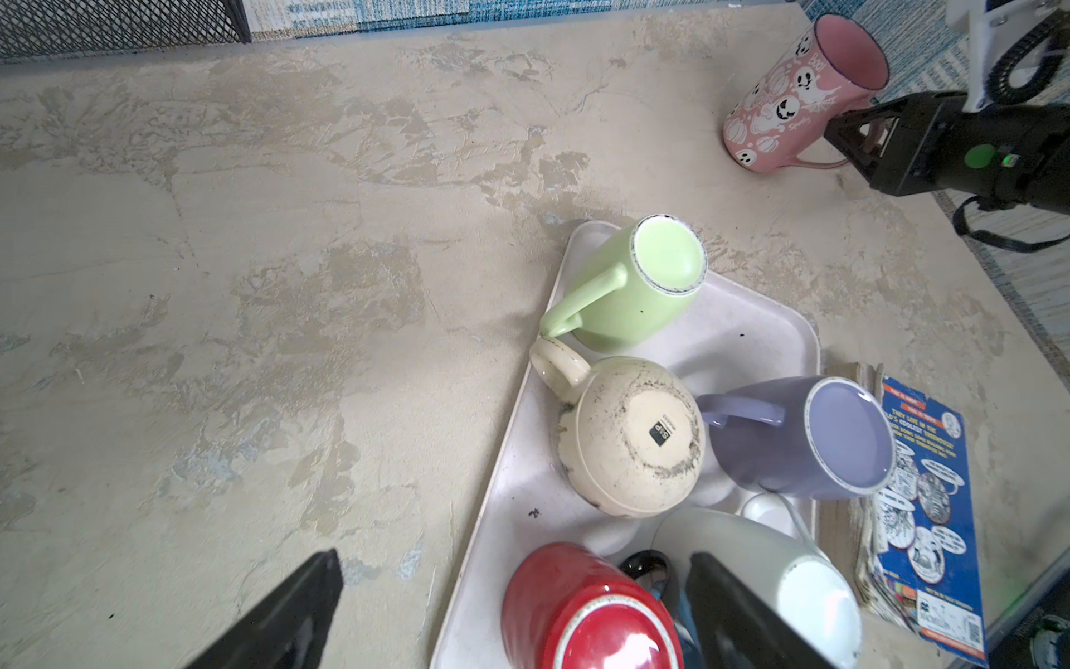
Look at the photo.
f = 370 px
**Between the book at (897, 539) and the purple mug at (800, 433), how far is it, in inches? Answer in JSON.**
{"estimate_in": 6.3}

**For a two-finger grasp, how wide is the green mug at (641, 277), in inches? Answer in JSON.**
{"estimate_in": 2.8}

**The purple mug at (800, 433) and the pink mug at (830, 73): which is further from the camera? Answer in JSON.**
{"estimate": "pink mug"}

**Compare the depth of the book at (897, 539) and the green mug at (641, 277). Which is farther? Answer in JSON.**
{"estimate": "book"}

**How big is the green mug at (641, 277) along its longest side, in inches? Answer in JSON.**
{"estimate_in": 4.6}

